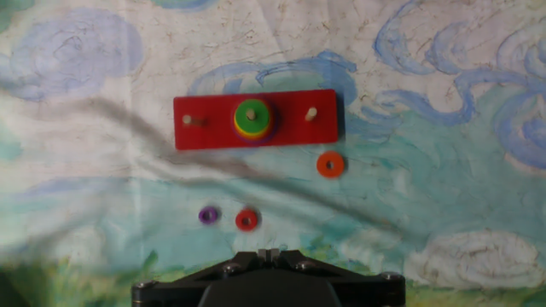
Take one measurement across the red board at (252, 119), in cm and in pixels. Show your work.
True size: about 17.8 cm
Opposite edges: (174, 124), (336, 115)
Apparent size = sqrt((336 - 174)^2 + (124 - 115)^2) = 162 px
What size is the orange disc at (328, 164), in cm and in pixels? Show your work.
True size: about 3.0 cm
Opposite edges: (316, 164), (344, 164)
Apparent size = 344 - 316 = 28 px
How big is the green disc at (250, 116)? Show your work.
True size: about 3.5 cm
Opposite edges: (235, 116), (270, 116)
Apparent size = 270 - 235 = 35 px
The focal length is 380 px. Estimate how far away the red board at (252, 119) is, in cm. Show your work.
Distance = focal length * true size / apparent size = 380 * 17.8 / 162 = 41.8 cm
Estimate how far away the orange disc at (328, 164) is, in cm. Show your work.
Distance = focal length * true size / apparent size = 380 * 3.0 / 28 = 40.7 cm
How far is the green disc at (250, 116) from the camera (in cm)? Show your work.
Distance = focal length * true size / apparent size = 380 * 3.5 / 35 = 38.0 cm
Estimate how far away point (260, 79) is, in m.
0.431
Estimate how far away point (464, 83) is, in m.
0.423
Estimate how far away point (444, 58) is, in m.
0.425
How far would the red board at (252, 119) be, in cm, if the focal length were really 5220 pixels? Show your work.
Distance = focal length * true size / apparent size = 5220 * 17.8 / 162 = 573.6 cm
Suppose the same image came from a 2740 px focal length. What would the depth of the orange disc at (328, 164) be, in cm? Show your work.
Distance = focal length * true size / apparent size = 2740 * 3.0 / 28 = 293.6 cm
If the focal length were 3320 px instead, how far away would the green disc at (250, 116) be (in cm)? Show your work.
Distance = focal length * true size / apparent size = 3320 * 3.5 / 35 = 332.0 cm
